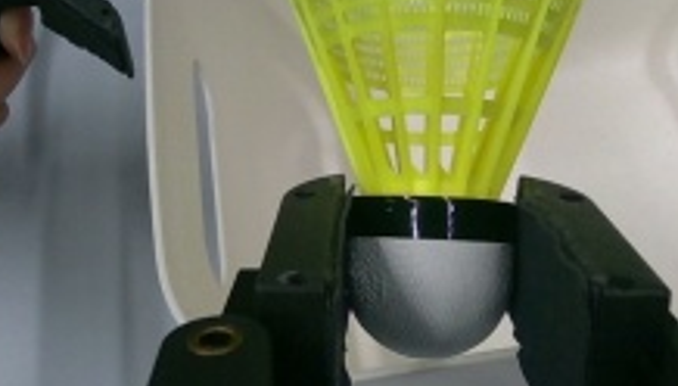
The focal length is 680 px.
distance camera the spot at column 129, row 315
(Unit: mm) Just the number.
308
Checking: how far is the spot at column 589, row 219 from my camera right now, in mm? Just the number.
86
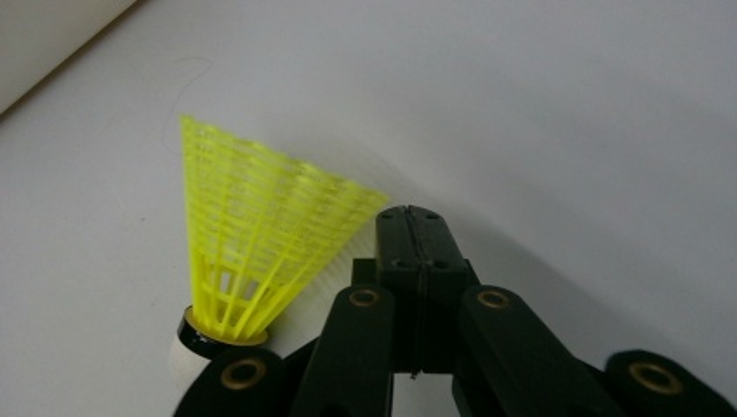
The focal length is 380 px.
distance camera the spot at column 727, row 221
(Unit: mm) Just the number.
109
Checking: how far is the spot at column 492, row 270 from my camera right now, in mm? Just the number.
121
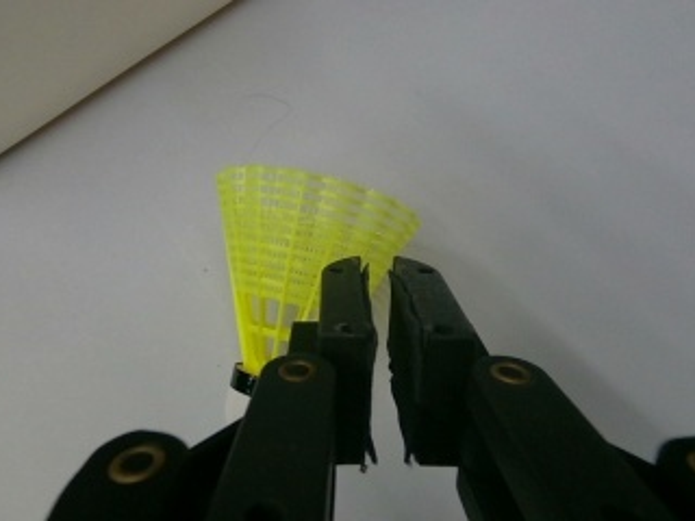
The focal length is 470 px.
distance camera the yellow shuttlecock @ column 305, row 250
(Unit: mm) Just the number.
113
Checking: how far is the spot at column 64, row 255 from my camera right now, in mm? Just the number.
198
